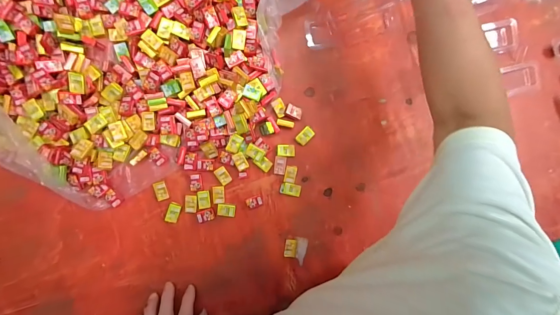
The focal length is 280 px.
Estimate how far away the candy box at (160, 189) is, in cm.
40.4
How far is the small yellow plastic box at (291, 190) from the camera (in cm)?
42.3
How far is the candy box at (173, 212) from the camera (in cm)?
40.8
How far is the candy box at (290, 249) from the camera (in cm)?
42.9
